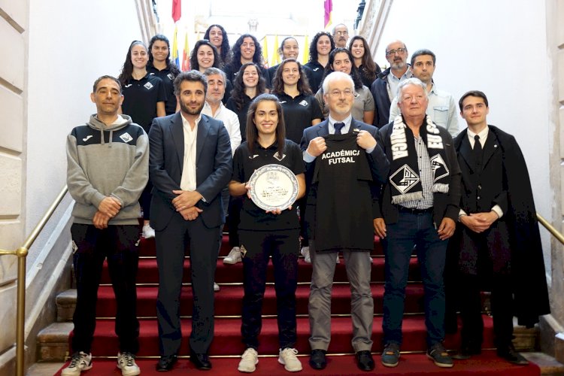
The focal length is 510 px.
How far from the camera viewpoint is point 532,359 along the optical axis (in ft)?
12.1

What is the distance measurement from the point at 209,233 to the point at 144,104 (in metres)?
2.08

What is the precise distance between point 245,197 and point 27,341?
5.74 ft

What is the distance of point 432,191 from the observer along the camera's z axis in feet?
11.4

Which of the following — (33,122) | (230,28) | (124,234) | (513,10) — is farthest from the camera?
(230,28)

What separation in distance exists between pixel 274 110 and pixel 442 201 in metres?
1.31

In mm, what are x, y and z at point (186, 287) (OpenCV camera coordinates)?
(-785, 822, 4199)

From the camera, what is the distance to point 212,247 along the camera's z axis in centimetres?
337

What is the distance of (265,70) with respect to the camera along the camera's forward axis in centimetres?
571

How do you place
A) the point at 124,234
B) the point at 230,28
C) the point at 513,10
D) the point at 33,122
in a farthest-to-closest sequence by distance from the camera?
the point at 230,28 → the point at 513,10 → the point at 33,122 → the point at 124,234

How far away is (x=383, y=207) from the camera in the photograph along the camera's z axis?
11.5ft

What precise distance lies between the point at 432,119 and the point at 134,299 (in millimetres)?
2558

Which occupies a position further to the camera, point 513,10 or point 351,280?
point 513,10

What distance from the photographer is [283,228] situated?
3352mm

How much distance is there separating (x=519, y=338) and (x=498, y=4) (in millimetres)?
3107

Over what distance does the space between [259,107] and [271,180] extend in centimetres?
53

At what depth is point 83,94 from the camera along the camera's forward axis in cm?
515

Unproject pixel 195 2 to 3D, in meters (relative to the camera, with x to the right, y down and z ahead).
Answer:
(-2.47, -5.31, 14.59)

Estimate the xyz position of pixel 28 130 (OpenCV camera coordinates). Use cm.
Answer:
(-186, -42, 374)

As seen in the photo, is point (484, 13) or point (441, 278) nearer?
point (441, 278)

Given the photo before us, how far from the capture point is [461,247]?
11.9 ft

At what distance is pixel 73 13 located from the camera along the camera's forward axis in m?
4.79

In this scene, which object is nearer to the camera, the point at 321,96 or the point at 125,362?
the point at 125,362
